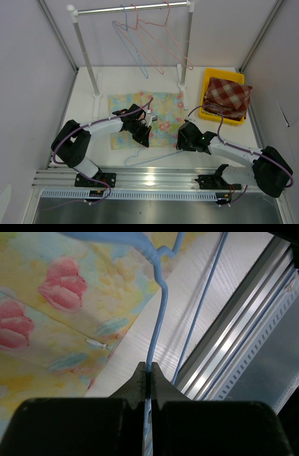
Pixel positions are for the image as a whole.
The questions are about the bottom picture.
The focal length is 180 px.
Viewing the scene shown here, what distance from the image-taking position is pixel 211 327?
0.780 ft

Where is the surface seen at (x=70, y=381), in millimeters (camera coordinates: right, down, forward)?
(-68, 32, 153)

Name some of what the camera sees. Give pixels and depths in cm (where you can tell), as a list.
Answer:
- wire (159, 321)
- skirt (56, 301): 12.4 cm

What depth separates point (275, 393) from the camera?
0.527 m

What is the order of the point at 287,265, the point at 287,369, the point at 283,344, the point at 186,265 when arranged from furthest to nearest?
the point at 287,369 → the point at 283,344 → the point at 287,265 → the point at 186,265

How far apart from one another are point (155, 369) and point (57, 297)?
8.3cm

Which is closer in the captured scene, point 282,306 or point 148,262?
point 148,262

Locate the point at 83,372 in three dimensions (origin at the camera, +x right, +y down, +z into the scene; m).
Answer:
(-0.058, 0.024, 0.156)

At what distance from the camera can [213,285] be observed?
21.0 centimetres

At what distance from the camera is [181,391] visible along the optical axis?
254 mm

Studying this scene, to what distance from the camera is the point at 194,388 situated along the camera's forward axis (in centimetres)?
27.1

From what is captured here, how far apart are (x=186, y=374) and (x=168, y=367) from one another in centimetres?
3.8

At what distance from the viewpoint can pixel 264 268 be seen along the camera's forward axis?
0.256 metres

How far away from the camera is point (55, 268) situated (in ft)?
0.384

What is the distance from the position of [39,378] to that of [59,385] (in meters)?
0.016

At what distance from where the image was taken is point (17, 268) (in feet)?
0.350

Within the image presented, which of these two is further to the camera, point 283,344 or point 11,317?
point 283,344

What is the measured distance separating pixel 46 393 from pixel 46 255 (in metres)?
0.102
